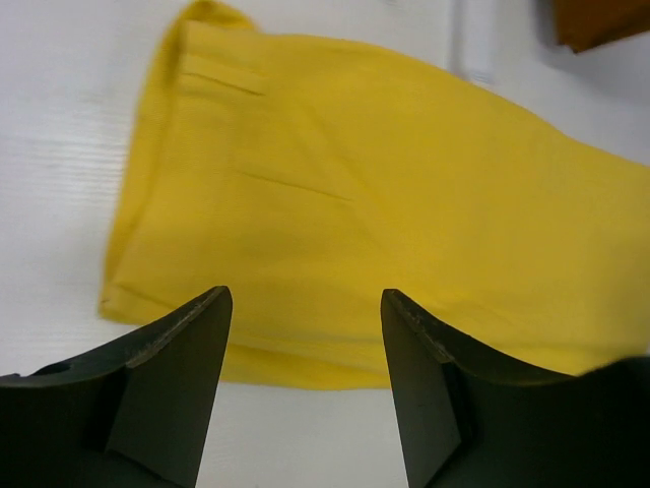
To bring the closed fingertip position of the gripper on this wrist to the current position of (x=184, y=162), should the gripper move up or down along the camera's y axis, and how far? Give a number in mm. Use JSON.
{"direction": "up", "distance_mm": 68}

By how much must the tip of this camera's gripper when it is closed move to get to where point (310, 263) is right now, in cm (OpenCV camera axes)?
(-0.1, -0.8, 11.0)

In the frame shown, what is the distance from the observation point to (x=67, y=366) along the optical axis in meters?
0.076

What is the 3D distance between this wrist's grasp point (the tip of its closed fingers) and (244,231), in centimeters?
10.4

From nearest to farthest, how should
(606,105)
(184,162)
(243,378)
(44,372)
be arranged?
1. (44,372)
2. (184,162)
3. (243,378)
4. (606,105)

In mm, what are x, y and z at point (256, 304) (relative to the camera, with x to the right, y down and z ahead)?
(-40, 33, 246)

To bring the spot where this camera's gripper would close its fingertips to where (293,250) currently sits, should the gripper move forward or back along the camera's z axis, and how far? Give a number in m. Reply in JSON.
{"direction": "forward", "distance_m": 0.105}

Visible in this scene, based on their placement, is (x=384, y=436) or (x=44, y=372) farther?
(x=384, y=436)

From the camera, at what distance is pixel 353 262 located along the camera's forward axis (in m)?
0.271

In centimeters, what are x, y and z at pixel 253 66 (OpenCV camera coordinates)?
(-4.2, -11.4, 24.5)

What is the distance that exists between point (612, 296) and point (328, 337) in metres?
0.310

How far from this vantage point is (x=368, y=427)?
1.114 ft

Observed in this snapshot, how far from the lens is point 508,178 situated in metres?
0.327

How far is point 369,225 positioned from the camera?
10.81 inches

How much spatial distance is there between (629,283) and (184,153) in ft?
1.425

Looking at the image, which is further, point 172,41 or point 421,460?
point 172,41

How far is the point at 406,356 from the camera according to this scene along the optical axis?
0.351 feet

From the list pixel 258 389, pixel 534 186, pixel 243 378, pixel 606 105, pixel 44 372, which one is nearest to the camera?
pixel 44 372

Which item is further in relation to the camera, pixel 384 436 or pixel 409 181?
pixel 384 436

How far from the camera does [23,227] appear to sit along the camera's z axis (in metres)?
0.246

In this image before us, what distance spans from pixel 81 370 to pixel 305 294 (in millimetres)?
190

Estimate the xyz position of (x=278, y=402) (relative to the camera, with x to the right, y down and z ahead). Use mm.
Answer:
(-33, 119, 311)

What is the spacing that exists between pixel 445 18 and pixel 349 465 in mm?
387

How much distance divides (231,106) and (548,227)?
0.292 metres

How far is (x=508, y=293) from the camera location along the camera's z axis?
33.7 cm

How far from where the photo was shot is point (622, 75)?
16.33 inches

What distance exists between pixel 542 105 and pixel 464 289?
0.209 metres
